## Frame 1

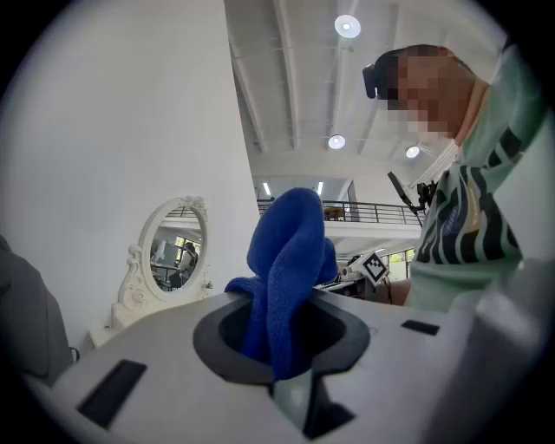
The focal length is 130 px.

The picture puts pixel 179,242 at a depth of 2.5 ft.
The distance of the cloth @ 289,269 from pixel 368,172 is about 21.7 ft.
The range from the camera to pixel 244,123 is 14.6 ft.
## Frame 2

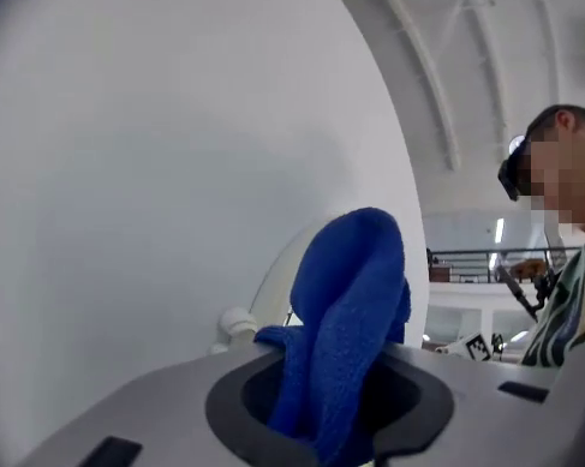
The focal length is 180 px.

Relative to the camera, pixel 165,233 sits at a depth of 0.7 ft.
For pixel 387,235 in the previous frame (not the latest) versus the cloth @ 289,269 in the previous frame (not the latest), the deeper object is pixel 387,235 in the previous frame (not the latest).
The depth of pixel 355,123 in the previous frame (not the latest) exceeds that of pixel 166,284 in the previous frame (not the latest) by 10.6 ft.
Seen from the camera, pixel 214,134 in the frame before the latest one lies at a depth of 3.1 ft.
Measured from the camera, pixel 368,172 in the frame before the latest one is 16.1 ft away.
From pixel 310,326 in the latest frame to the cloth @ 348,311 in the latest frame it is 0.1 ft.
